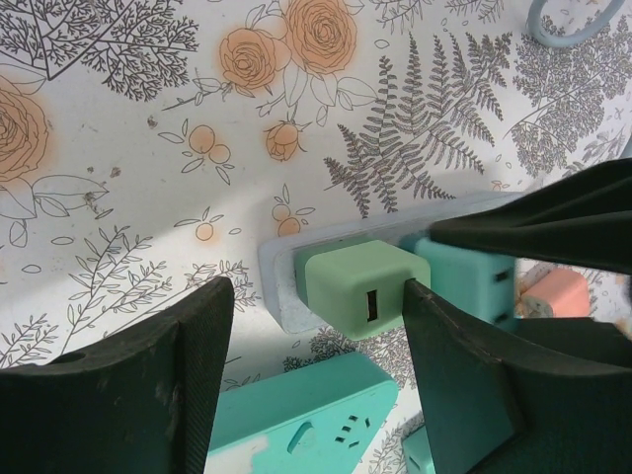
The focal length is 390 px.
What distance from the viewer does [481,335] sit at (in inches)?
3.49

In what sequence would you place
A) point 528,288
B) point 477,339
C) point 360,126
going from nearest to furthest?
1. point 477,339
2. point 360,126
3. point 528,288

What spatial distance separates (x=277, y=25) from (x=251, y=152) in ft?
0.198

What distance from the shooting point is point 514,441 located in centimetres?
6.3

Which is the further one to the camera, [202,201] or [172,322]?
[202,201]

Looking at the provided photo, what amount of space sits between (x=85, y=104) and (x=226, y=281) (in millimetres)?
91

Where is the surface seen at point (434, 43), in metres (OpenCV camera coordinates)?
(0.071, -0.112, 0.221)

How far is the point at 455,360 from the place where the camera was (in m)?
0.088

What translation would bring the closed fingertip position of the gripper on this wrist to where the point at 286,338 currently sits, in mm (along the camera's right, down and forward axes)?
(-15, 37, 64)

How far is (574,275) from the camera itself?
295 mm

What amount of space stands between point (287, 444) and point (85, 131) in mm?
160

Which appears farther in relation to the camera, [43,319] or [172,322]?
[43,319]

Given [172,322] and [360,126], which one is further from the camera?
[360,126]

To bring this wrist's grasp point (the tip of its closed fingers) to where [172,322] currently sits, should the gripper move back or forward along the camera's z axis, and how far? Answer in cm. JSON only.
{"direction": "back", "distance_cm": 5.2}

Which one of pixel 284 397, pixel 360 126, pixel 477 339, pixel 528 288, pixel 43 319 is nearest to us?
pixel 477 339

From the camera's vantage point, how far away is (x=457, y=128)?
0.789 ft

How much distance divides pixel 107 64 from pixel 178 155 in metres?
0.043

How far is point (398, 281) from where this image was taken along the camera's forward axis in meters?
0.142

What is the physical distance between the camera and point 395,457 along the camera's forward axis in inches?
10.66

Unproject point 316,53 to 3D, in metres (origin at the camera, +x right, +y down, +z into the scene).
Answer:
(0.002, -0.091, 0.190)

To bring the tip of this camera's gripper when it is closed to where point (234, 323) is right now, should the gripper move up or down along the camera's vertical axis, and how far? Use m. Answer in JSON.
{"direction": "down", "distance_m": 0.025}

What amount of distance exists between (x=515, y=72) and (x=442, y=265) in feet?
0.585

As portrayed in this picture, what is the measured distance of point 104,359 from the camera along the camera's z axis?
0.235ft

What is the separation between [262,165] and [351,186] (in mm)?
52

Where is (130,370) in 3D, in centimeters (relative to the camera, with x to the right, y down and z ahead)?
(-3.3, 2.4, 7.0)

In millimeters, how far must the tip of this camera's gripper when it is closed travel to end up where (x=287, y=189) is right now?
66

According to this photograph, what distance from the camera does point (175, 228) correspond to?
176 mm
